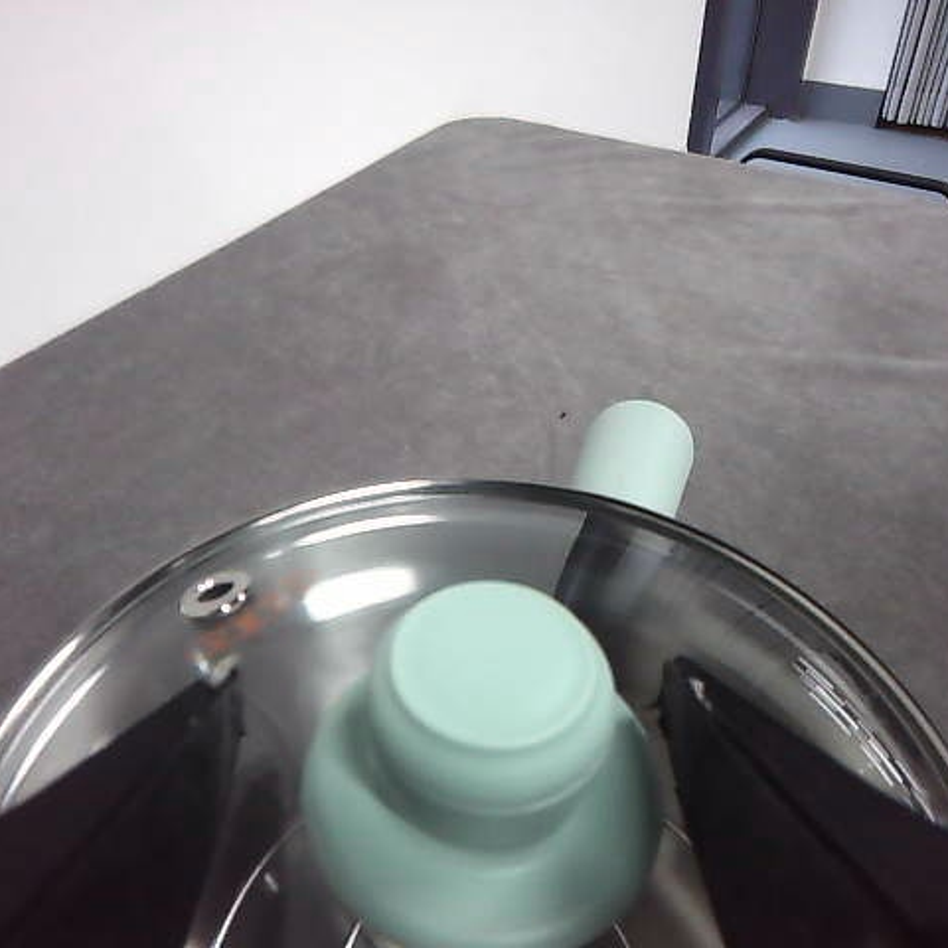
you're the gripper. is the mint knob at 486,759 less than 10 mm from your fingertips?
No.
